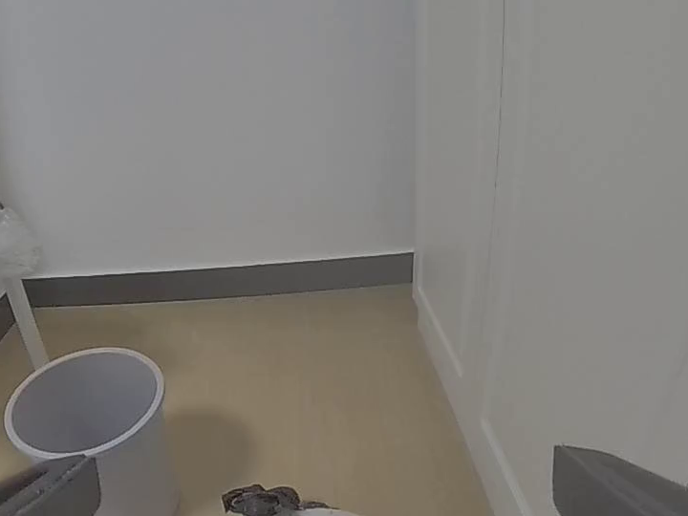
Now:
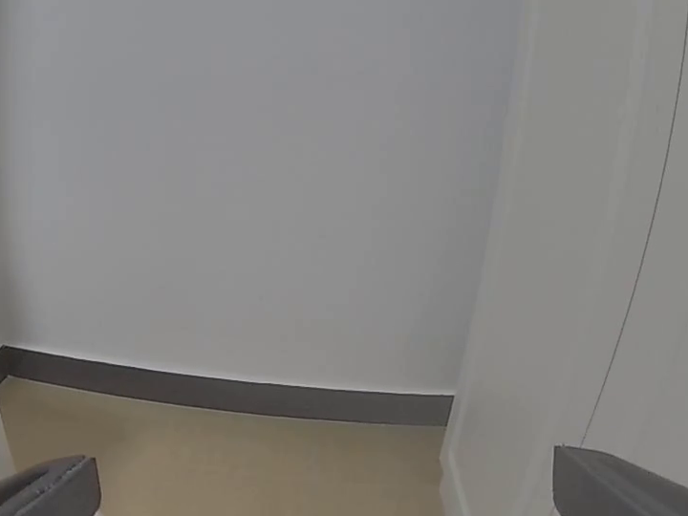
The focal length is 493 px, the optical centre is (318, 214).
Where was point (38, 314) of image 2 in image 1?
[47, 243]
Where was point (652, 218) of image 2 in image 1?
[503, 17]
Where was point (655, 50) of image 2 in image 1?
out of view
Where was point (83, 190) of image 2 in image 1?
[71, 121]
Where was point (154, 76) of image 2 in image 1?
[119, 11]
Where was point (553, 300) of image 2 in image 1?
[461, 111]
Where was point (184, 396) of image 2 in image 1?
[187, 291]
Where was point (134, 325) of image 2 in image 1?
[133, 234]
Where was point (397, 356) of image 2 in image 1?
[365, 222]
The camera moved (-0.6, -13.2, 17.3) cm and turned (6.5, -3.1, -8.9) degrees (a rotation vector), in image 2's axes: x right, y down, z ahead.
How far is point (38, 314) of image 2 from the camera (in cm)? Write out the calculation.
Match in image 1: (47, 243)
Lens distortion: too large to triangulate
Depth ≈ 107.3 cm
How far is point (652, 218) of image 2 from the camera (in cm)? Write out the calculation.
Match in image 1: (503, 17)
Lens distortion: too large to triangulate
Depth ≈ 35.8 cm
